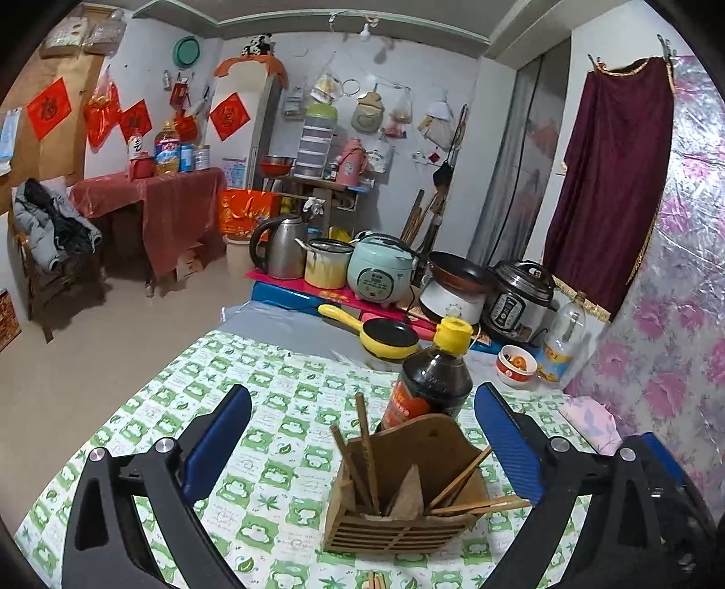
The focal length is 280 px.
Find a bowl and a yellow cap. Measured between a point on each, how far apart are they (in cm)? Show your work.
Bowl: pixel (514, 377), depth ≈ 61.8 cm
Yellow cap: pixel (454, 334), depth ≈ 23.4 cm
Difference in the image plane ≈ 33.8 cm
Depth difference = 61.8 - 23.4 = 38.4 cm
Straight-line distance = √(difference in the image plane² + depth difference²) = √(33.8² + 38.4²) = 51.2 cm
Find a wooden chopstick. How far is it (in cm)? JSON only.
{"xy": [353, 469], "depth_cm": 21.8}
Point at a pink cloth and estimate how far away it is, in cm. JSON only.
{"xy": [180, 203], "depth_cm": 128.6}
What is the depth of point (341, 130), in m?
1.933
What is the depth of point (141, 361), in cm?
96.6
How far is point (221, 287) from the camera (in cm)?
168.9
